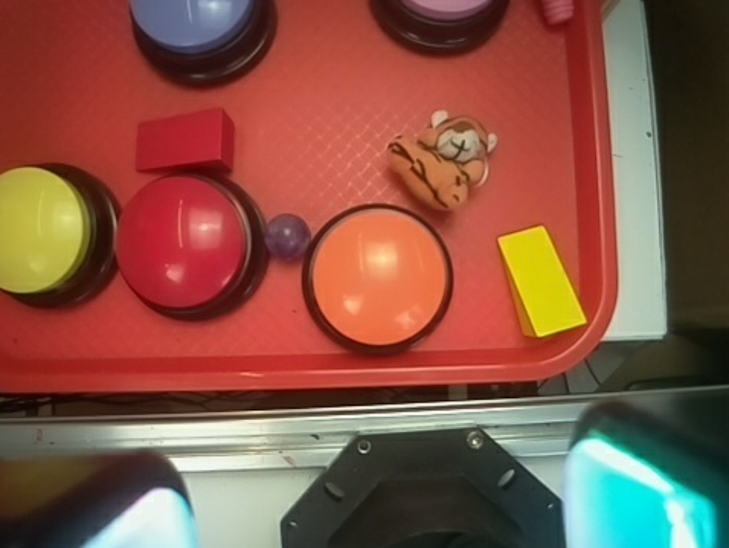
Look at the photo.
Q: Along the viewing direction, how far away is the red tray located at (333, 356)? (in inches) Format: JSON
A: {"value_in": 11.6}
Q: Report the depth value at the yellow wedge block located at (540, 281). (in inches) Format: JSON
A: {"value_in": 11.1}
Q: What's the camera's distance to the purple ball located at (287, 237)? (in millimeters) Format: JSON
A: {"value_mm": 286}
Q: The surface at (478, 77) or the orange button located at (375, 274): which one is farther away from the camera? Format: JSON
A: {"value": "surface at (478, 77)"}
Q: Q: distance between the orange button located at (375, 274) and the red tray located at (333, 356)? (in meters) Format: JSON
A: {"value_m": 0.059}
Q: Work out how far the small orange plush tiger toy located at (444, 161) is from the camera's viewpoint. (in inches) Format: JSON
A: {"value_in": 11.0}
